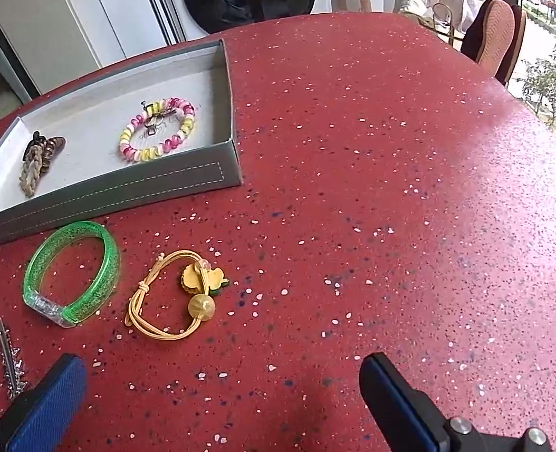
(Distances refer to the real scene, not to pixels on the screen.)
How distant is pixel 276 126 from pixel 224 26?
112.2 cm

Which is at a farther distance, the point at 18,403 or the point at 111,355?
the point at 111,355

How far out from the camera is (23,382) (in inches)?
5.22

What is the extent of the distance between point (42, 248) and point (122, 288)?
7.6cm

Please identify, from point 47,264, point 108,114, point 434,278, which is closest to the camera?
point 434,278

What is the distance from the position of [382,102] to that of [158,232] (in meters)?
0.215

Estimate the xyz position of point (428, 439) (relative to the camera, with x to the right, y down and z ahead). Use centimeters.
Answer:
(4.1, 5.1, 6.3)

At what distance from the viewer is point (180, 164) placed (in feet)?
0.624

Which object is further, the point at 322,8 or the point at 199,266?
the point at 322,8

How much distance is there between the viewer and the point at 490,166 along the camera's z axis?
0.677 ft

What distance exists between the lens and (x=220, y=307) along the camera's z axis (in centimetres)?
16.1

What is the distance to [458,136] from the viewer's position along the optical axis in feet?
0.751

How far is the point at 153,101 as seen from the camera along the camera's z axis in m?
0.308

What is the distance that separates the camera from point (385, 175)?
0.207m

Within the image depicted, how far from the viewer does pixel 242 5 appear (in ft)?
3.412

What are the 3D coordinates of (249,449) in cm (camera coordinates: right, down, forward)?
(-0.9, 9.5, 11.6)

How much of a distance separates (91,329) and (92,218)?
9.2cm

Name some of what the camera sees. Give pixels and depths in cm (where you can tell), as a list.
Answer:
- grey tray [104,210]: 20.9 cm
- chair [495,36]
- silver hair clip [12,361]: 13.9 cm
- yellow cord hair tie [178,300]
- round red speckled table [389,221]: 18.4 cm
- green bangle [73,273]
